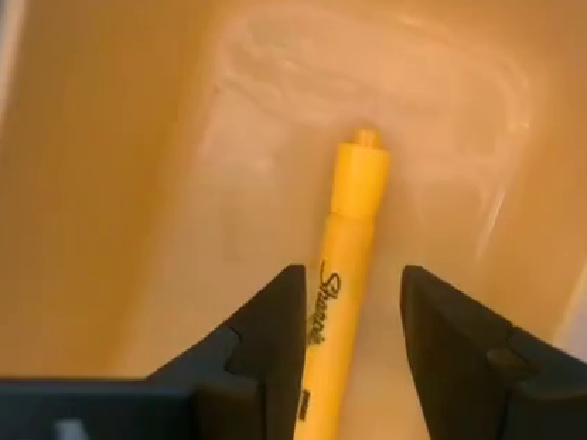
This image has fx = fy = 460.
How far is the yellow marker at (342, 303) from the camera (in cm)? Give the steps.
Physical size ~ 1.5 cm
Edges: (316, 298), (359, 306)
Apparent size = sqrt((359 - 316)**2 + (306 - 298)**2) = 44 px
Depth = focal length * physical size / apparent size = 460 * 1.5 / 44 = 15.7 cm
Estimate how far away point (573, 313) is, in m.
0.119
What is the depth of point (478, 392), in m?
0.068
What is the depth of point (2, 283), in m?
0.105
